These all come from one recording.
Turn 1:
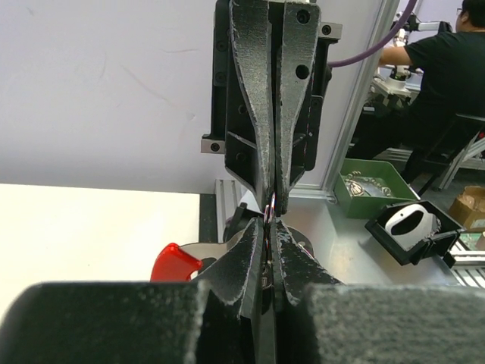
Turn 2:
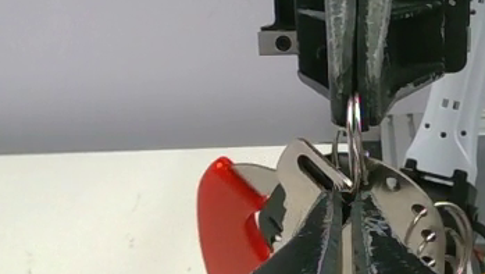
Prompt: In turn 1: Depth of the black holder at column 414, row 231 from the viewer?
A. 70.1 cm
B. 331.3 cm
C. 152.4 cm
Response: A

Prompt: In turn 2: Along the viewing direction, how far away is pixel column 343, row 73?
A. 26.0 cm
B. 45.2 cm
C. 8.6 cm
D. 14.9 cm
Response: D

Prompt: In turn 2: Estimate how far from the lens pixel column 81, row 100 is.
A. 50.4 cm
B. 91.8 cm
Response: B

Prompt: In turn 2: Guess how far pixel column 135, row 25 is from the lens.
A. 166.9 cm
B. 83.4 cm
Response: B

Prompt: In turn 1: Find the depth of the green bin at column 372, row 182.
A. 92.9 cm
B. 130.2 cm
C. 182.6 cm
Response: A

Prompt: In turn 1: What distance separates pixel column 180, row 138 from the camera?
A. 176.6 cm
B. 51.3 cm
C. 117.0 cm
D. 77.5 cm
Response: D

